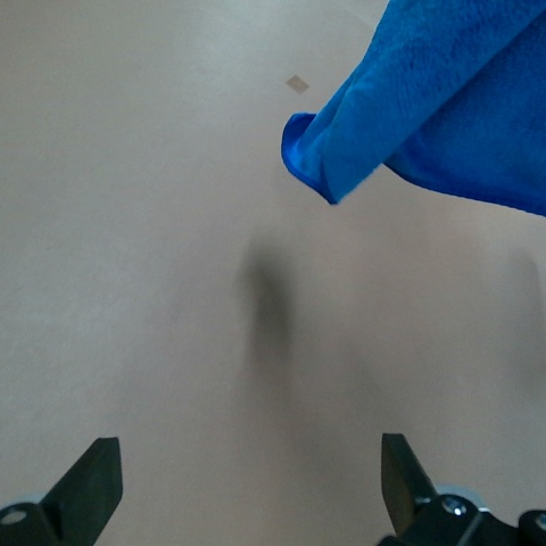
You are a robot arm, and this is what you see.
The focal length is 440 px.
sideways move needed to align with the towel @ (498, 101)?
The sideways correction needed to align the end effector with the towel @ (498, 101) is 12.8 centimetres right.
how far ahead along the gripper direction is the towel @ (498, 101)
The along-axis distance from the fingertips to the towel @ (498, 101) works out to 8.6 centimetres.
